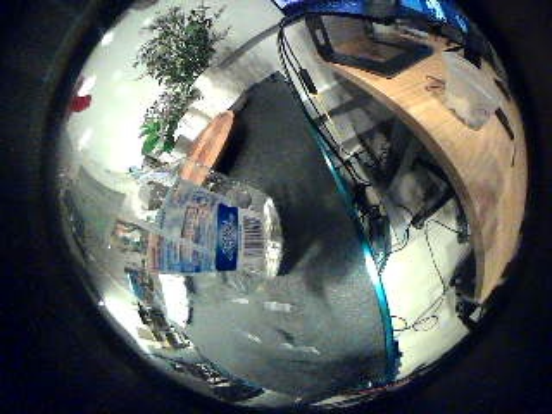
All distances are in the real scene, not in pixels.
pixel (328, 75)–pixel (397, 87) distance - 42.1 centimeters.
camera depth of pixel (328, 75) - 46.5 centimeters.
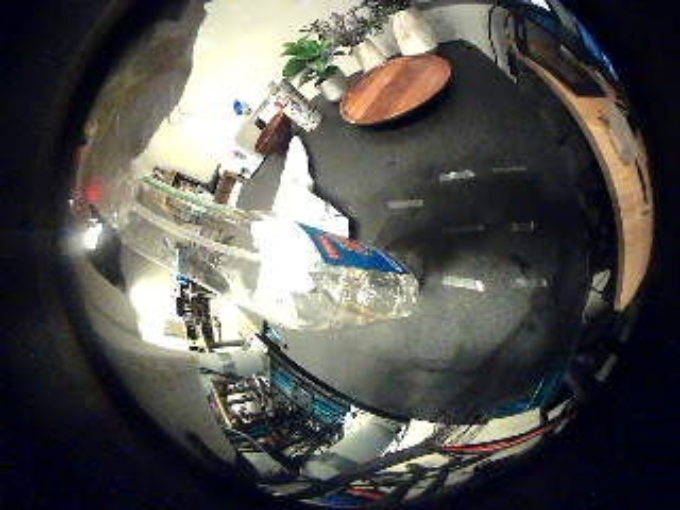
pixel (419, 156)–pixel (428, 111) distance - 10.7 centimeters.
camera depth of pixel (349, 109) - 32.0 centimeters.
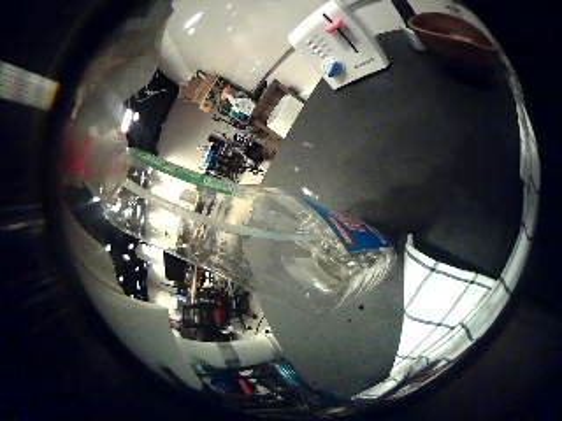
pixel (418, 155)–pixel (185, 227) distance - 22.6 centimeters.
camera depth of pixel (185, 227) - 4.6 centimeters.
